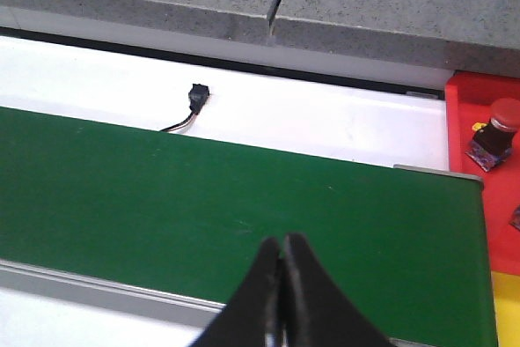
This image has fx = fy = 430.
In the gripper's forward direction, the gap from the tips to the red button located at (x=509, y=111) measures 312 mm.
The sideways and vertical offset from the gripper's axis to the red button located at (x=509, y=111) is 217 mm to the right and 40 mm down.
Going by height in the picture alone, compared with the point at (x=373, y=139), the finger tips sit lower.
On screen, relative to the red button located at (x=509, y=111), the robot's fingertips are lower.
